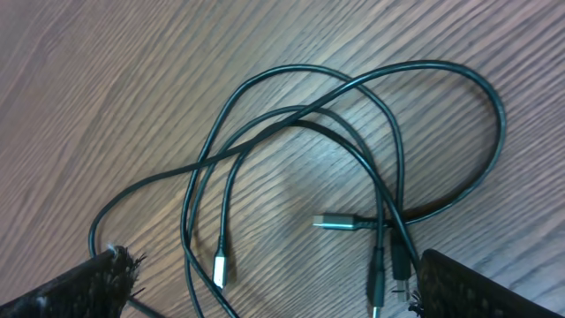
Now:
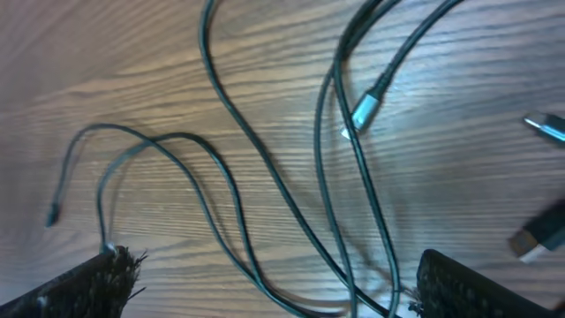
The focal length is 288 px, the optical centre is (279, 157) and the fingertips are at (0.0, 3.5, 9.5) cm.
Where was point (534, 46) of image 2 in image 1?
[290, 177]
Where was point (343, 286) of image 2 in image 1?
out of view
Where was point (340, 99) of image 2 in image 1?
[200, 270]
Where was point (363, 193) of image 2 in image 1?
out of view
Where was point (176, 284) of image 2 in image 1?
out of view
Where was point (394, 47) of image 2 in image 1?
[218, 214]
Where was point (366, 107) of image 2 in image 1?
[219, 266]
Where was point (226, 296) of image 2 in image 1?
out of view
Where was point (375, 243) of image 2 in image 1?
out of view
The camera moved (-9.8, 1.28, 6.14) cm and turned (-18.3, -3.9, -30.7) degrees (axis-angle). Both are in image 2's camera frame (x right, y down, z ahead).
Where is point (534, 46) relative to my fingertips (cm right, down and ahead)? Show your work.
In image 1: (290, 177)
Lens distortion: small
Corrected for the turn = (290, 177) rotated by (18.3, 3.9, 30.7) degrees = (322, 96)
Shift in x = 322 − 534 = -212 px
Pixels from centre = 322 − 279 = 43 px
Depth = (focal length × move right − pixels from centre × move ahead) / shift = (288 × (-9.8) − 43 × 6.14) / (-212) = (-2822.4 − 264.02) / (-212) = -3086.42 / (-212) = 14.6 cm
Right of the camera ≈ 13.1 cm
Down from the camera ≈ -5.7 cm
Offset = (right, down, depth) − fingertips = (13.1, -5.7, 14.6) − (0.0, 3.5, 9.5) = (13.1, -9.2, 5.1) cm
Between the fingers? no
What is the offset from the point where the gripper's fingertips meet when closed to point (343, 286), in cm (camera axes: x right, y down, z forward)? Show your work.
In image 1: out of view, so can't triangulate
Depth ≈ 20.5 cm
Right of the camera = (x − centre x) × depth / focal length = (343 − 279) × 20.5 / 288 = 4.6 cm
Down from the camera = (y − centre y) × depth / focal length = (286 − 157) × 20.5 / 288 = 9.2 cm
Offset = (right, down, depth) − fingertips = (4.6, 9.2, 20.5) − (0.0, 3.5, 9.5) = (4.6, 5.7, 11.0) cm
Between the fingers? no
